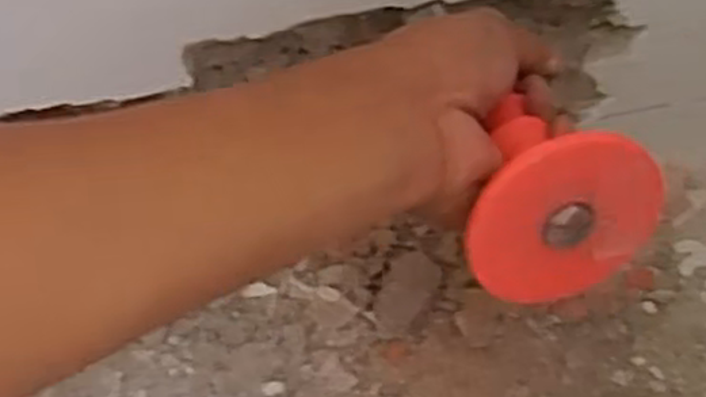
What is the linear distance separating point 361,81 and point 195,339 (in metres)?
0.23

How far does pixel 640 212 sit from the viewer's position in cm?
37.9

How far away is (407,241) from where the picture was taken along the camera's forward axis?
55.8cm

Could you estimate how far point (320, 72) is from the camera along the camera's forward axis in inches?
14.11

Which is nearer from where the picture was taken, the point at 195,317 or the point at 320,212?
the point at 320,212

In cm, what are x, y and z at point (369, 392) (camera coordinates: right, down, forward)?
(0.8, 10.0, 51.2)

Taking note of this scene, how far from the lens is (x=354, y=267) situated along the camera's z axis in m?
0.55

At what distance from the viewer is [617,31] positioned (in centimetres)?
51.3

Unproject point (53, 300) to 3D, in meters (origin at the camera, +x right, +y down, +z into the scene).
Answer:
(-0.084, 0.029, 0.287)

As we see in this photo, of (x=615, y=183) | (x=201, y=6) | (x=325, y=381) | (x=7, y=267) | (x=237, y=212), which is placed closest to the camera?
(x=7, y=267)

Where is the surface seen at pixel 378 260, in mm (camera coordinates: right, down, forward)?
(14, 35, 554)

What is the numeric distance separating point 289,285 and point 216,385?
0.229 ft

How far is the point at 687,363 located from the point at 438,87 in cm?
23.6

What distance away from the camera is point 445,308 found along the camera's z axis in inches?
20.90

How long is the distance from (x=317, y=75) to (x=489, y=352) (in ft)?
0.71

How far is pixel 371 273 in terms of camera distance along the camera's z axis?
1.804 ft

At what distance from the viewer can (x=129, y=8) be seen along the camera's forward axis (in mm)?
469

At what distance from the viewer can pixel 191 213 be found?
0.31 m

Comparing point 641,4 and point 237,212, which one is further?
point 641,4

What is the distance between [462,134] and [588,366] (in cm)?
20.1

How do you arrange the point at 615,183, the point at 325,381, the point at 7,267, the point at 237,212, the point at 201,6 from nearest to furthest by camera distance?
the point at 7,267
the point at 237,212
the point at 615,183
the point at 201,6
the point at 325,381

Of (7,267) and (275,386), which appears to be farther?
(275,386)

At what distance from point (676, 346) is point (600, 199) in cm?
18.0
